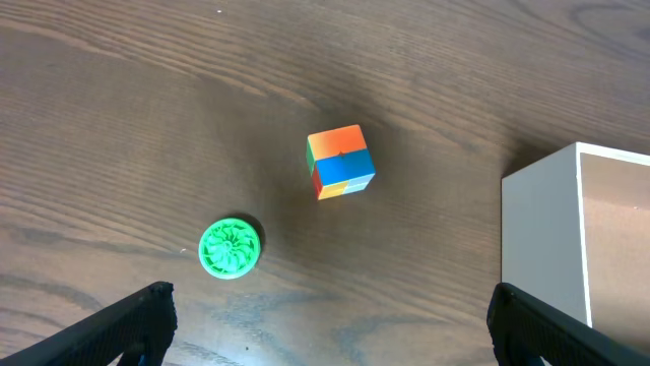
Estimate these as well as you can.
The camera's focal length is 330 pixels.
How far is the container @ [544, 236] in front of your fingers, counting only the gripper's forward direction?
6.3 inches
left or right for the container
right
After a 4.2 inches push forward along its pointing axis, is the end effector still shy of the round green ribbed disc?
yes
Relative to the TCP, is the round green ribbed disc off to the right?
no
